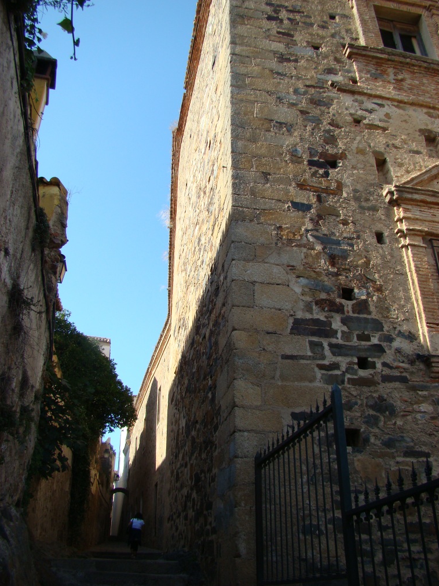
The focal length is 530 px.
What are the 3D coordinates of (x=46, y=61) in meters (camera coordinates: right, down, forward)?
(-2.21, -2.96, 6.82)

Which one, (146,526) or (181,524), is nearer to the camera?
(181,524)

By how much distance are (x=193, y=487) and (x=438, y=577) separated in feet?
10.4

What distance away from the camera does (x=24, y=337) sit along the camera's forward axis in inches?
186

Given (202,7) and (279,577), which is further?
(202,7)

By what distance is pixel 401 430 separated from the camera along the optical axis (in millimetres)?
5032

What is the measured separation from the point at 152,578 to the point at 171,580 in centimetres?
20

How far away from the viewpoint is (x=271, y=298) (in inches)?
212

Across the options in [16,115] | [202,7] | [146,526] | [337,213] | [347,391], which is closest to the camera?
[16,115]

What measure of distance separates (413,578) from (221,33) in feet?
23.6

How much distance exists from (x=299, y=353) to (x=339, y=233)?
159 centimetres

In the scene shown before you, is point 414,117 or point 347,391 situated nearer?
point 347,391

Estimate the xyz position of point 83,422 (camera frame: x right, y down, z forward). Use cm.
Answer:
(-284, 271, 1118)

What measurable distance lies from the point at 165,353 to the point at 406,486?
992 centimetres

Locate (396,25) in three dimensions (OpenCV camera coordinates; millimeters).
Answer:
(2761, -4166, 8341)

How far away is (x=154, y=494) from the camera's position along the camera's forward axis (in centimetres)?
1292

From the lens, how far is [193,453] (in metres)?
6.88

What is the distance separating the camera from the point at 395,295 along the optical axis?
5750mm

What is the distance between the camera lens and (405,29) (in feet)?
27.4

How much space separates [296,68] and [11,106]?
4.31 meters

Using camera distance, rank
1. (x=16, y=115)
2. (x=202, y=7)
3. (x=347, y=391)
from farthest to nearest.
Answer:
(x=202, y=7) > (x=347, y=391) > (x=16, y=115)

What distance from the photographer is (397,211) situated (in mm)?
6281

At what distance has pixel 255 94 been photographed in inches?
261
